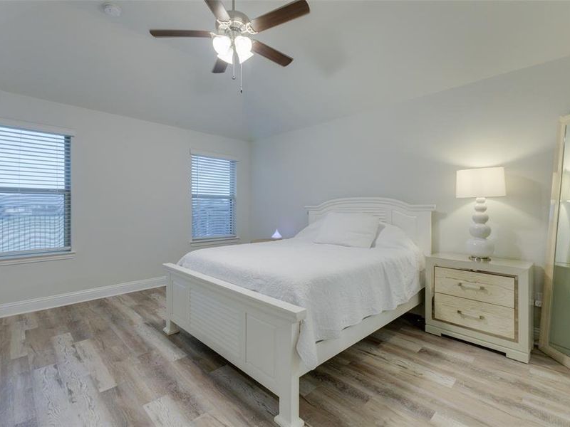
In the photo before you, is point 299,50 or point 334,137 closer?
point 299,50

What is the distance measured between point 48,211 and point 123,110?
1.49m

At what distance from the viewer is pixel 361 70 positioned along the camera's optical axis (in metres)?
2.97

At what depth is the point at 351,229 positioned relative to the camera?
3058mm

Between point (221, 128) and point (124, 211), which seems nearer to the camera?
point (124, 211)

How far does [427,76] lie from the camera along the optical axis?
284 centimetres

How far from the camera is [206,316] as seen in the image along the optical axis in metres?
2.05

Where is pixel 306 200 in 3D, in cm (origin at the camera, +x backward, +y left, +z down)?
(-420, -32, -20)

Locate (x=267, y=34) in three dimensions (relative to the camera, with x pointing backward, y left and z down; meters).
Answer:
(-2.64, 0.17, -1.70)

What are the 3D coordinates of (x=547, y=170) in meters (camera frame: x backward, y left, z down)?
(-2.45, -2.20, -0.36)

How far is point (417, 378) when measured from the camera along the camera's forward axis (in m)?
1.91

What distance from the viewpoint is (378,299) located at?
2.11 m

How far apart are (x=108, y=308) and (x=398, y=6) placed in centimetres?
403

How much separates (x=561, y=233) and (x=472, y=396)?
150 centimetres

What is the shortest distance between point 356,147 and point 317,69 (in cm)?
109

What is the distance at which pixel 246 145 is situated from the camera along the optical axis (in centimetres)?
503

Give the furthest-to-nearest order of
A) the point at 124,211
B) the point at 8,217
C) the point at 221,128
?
the point at 221,128 > the point at 124,211 > the point at 8,217

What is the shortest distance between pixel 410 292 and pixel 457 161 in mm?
1421

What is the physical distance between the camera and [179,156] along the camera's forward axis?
13.5ft

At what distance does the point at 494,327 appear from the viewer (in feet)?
7.50

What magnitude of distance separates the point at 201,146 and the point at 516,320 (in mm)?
4203

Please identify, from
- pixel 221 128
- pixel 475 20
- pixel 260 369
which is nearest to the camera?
pixel 260 369

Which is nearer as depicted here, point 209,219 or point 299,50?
point 299,50
